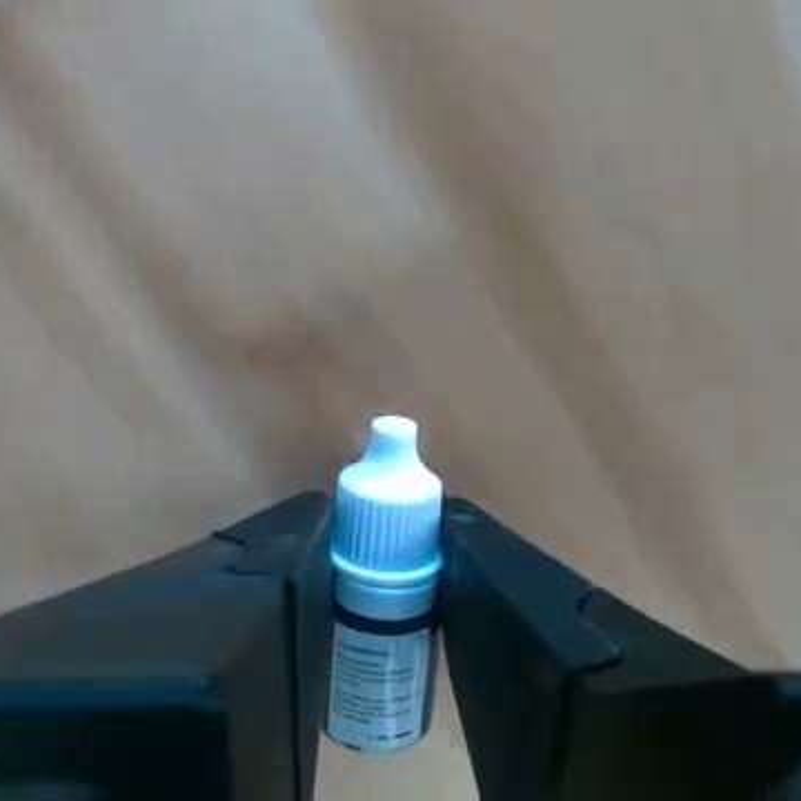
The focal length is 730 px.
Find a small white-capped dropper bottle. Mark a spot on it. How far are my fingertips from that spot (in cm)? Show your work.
Where the fingertips would meet: at (391, 523), depth ≈ 10.9 cm
Small white-capped dropper bottle: at (388, 488), depth ≈ 9.0 cm
Forward = object depth - fingertip depth = 9.0 - 10.9 = -1.9 cm
Right of the fingertips ≈ -0.2 cm
Down from the fingertips ≈ -0.8 cm
Straight-line distance = √(forward² + right² + down²) = √((-1.9)² + (-0.2)² + (-0.8)²) = 2.1 cm
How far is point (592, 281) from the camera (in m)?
0.10
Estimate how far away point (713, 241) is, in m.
0.09
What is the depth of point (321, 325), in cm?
10.7
